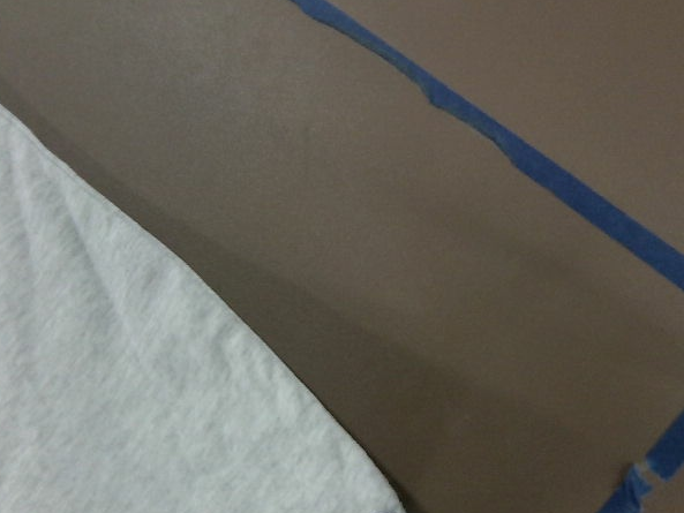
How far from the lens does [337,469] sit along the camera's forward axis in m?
0.190

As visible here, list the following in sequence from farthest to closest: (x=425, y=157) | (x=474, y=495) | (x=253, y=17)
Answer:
(x=253, y=17)
(x=425, y=157)
(x=474, y=495)

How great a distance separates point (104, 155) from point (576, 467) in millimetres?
227

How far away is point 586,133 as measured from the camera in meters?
0.200

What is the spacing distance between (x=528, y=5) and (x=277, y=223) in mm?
134

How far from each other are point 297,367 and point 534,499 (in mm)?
96

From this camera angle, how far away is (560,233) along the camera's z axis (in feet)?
0.641

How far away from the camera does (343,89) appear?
22.2cm

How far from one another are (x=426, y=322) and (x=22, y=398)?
0.555 ft

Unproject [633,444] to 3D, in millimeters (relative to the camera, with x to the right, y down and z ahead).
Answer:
(99, 64, 178)

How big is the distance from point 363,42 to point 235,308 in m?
0.123

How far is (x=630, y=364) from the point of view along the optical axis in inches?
7.20

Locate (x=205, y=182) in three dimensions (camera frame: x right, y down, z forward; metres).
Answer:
(-0.057, -0.031, 0.227)

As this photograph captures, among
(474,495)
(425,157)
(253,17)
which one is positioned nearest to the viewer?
(474,495)

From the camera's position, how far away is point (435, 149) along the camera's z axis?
21.0 cm

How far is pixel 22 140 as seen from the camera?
9.70 inches

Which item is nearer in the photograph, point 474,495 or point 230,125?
point 474,495

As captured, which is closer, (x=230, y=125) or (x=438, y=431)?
(x=438, y=431)

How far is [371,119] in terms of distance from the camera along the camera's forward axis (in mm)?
217

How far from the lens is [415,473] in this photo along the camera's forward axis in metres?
0.190

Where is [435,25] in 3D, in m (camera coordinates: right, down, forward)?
(0.038, -0.095, 0.219)

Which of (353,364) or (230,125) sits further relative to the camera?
(230,125)

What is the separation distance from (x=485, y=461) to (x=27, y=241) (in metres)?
0.209
